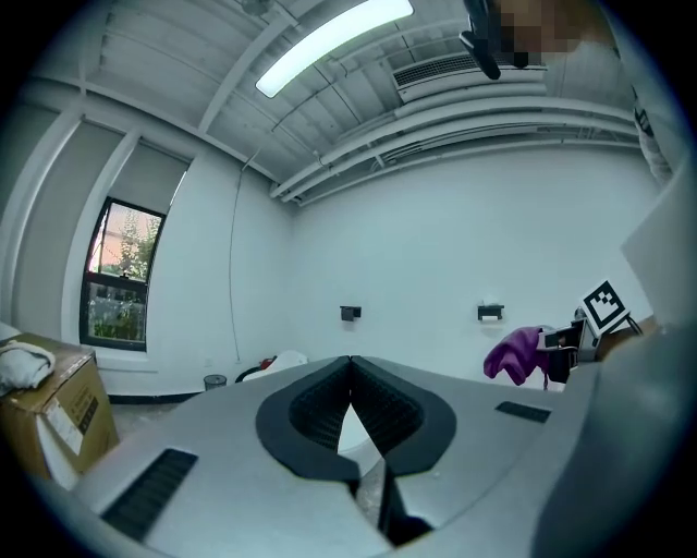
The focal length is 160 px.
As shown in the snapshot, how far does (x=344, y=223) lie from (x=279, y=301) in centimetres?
132.7

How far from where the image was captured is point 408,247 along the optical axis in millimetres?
1408

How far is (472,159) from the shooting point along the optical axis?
1179 millimetres

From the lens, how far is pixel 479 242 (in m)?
1.090

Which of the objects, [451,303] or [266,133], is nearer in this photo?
[451,303]

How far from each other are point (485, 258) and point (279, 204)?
2.543 metres

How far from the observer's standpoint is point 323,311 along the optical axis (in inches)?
70.57

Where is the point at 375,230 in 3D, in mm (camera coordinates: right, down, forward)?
(278, -475, 1628)

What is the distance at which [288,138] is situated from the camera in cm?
155.2

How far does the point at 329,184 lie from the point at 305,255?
1.085 metres

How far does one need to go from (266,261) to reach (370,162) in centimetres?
185.1

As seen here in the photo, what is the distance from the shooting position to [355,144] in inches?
51.88

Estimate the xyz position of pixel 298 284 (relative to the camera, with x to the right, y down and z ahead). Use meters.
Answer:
(-0.638, 0.105, 2.093)

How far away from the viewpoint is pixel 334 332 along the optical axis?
5.467 feet

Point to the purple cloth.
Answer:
[516,354]

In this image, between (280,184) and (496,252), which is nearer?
(496,252)

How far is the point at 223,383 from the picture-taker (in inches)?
49.05

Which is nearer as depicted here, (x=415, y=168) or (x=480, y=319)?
(x=480, y=319)
